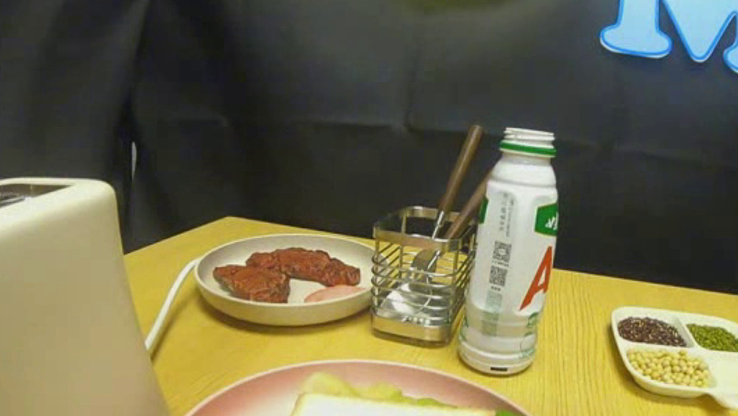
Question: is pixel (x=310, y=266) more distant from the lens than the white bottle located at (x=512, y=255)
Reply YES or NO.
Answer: YES

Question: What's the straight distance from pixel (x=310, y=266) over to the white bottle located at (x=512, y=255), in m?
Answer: I get 0.257 metres.

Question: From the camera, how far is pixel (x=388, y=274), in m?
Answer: About 0.383 metres.

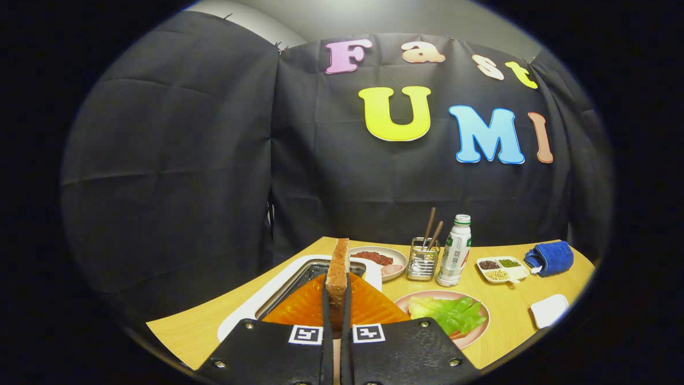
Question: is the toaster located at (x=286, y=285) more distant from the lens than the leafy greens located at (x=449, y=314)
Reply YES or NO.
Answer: NO

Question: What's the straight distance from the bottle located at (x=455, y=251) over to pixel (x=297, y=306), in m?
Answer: I get 0.400 metres.

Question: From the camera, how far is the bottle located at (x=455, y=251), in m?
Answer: About 0.358 metres.

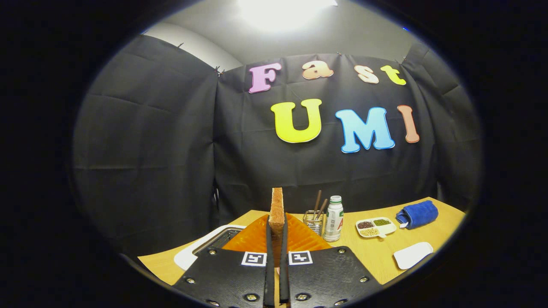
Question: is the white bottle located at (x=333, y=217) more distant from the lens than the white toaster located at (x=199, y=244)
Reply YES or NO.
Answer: YES

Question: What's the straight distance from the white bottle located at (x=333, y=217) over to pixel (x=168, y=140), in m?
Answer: I get 0.912 metres.

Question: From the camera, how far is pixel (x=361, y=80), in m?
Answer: About 0.711 metres.

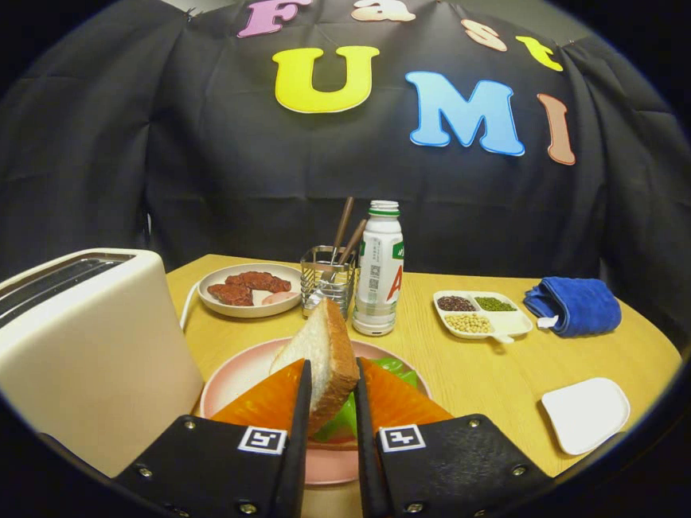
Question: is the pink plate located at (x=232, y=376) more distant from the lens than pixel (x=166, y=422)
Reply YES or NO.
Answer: YES

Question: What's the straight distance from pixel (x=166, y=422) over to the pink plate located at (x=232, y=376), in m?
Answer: I get 0.091 metres.

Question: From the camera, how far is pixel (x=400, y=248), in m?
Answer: About 0.331 metres.

